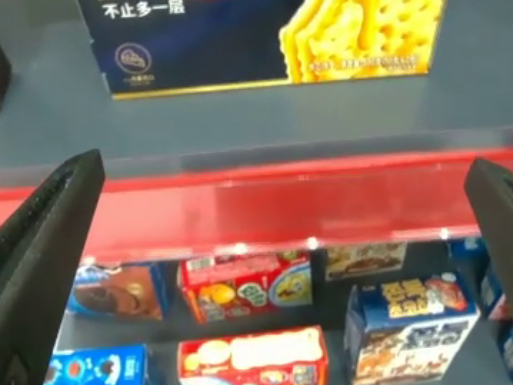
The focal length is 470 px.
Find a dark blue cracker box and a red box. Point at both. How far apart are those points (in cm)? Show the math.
Dark blue cracker box: pixel (102, 384), depth: about 45.7 cm
Red box: pixel (255, 368), depth: about 45.1 cm
Gap across the image: about 15.1 cm
Depth gap = 45.7 - 45.1 = 0.6 cm
Total distance = sqrt(gap across the image^2 + depth gap^2) = sqrt(15.1^2 + 0.6^2) = 15.1 cm
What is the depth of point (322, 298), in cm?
56.1
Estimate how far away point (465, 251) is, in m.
0.542
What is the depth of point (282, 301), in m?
0.552
